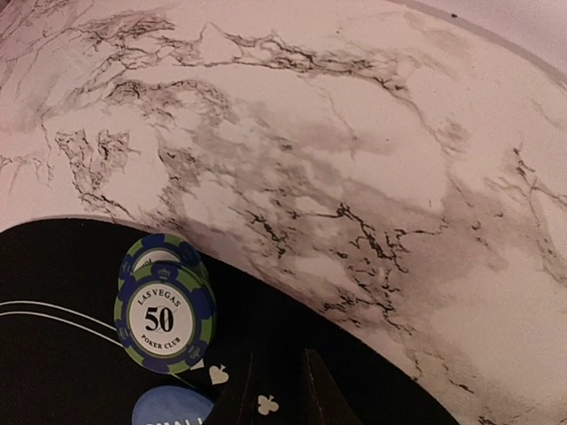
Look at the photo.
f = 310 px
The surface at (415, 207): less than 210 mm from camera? yep
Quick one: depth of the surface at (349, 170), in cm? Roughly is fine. 12
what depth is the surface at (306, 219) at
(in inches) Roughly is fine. 5
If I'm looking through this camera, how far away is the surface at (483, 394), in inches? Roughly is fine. 4
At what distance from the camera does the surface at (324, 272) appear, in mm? 113
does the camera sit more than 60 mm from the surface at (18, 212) yep
